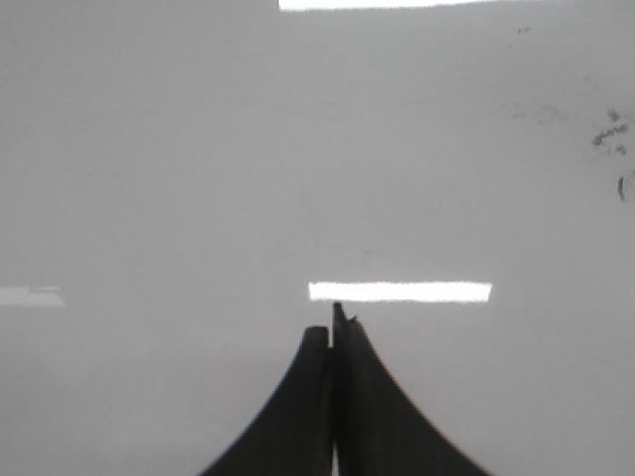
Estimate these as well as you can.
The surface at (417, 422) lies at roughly 8 cm from the camera.
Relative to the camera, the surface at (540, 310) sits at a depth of 33 cm.
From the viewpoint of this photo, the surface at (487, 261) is 33 cm away.
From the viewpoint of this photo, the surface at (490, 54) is 36 cm away.
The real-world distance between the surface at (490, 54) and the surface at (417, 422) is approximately 33 cm.
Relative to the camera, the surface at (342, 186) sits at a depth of 35 cm.
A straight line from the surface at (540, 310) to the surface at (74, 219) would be 30 cm long.
